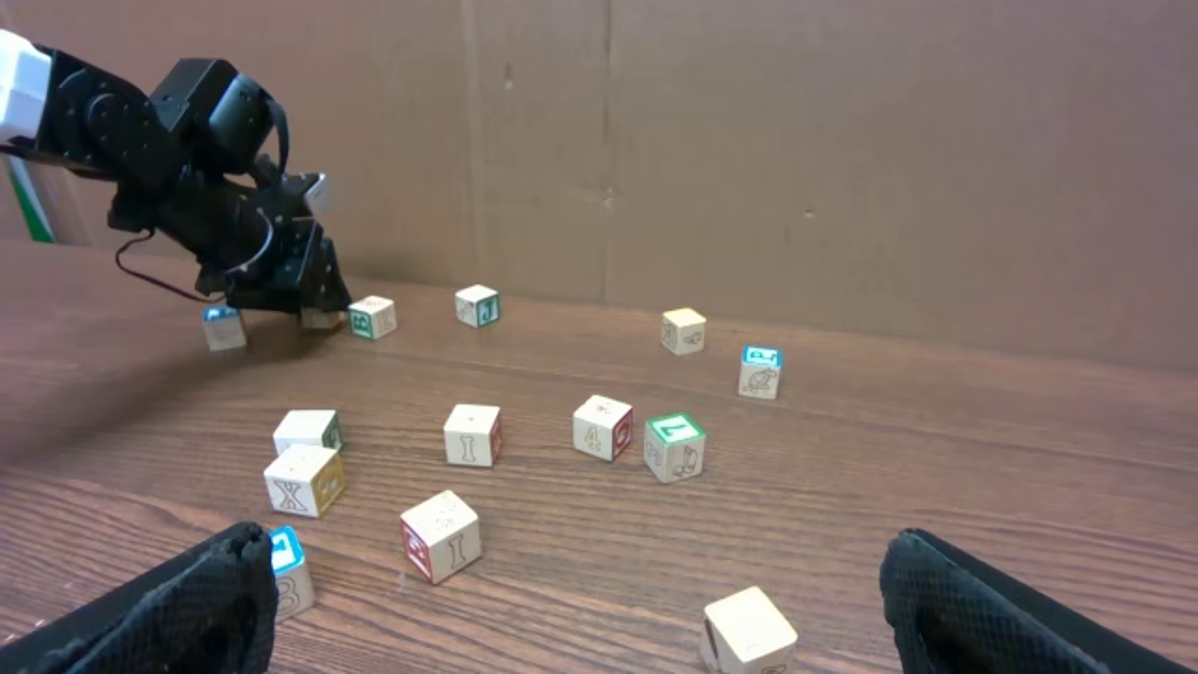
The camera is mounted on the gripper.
Query: What's the white cube @ (442, 540)'s width?
Result: 4.1 cm
Query: Please report the distance between the lens and the white cube @ (442, 540).
Result: 30.7 cm
